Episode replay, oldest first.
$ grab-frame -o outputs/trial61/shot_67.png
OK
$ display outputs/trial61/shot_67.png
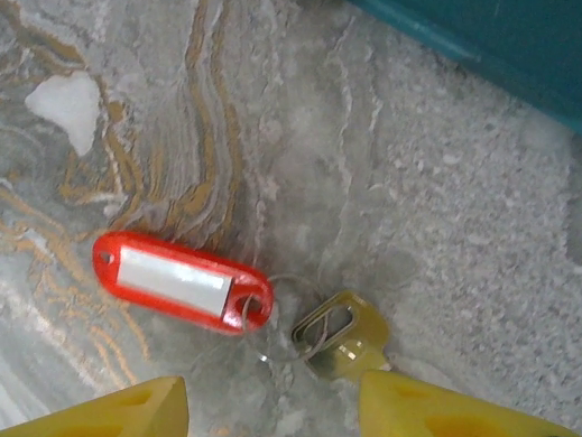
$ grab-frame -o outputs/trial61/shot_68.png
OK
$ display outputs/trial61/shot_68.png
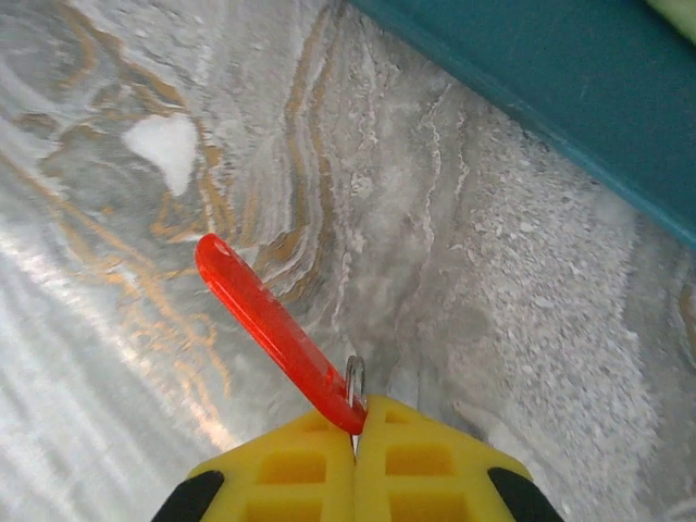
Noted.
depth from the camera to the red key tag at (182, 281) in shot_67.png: 111 mm.
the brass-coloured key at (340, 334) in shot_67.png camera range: 119 mm.
